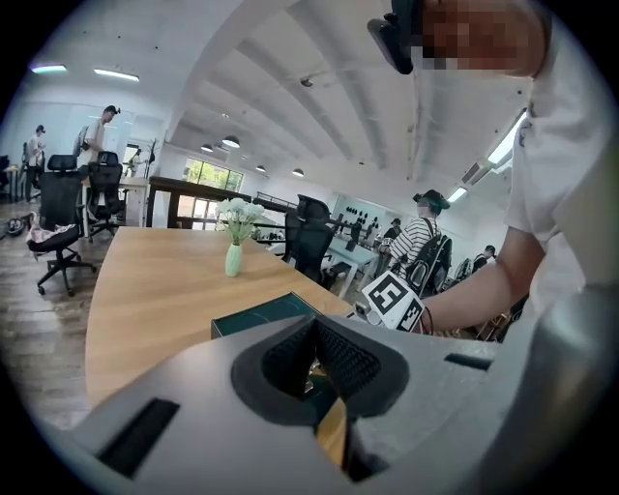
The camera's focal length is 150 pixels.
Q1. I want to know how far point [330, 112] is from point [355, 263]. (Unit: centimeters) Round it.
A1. 400 centimeters

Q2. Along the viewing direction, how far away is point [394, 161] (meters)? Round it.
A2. 4.15 meters

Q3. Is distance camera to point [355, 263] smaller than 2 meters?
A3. yes

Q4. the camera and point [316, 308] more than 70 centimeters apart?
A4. no

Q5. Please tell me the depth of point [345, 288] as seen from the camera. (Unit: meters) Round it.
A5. 1.49 meters

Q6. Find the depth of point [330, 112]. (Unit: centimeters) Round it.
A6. 303 centimeters

